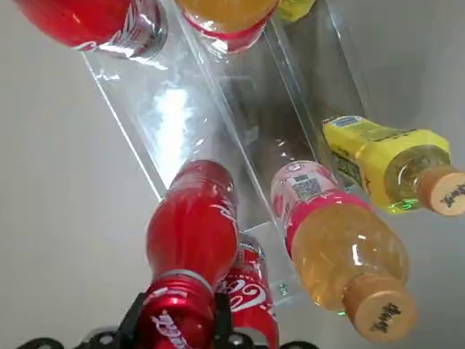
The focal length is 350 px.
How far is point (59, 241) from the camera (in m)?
0.497
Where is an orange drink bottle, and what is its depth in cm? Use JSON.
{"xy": [345, 248], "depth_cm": 20.2}
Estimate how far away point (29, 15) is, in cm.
13.7
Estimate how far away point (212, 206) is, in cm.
18.9
